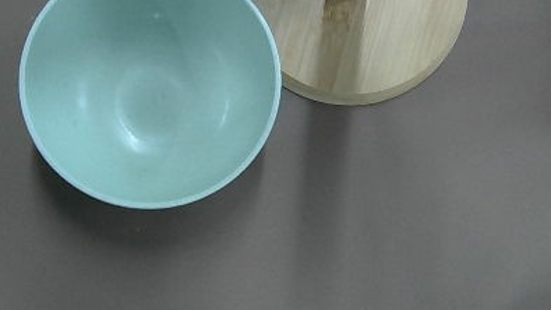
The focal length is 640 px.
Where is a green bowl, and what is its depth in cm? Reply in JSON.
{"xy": [152, 78], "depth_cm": 38.6}
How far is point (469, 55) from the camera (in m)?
0.408
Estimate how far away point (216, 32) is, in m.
0.370
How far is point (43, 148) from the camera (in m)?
0.328
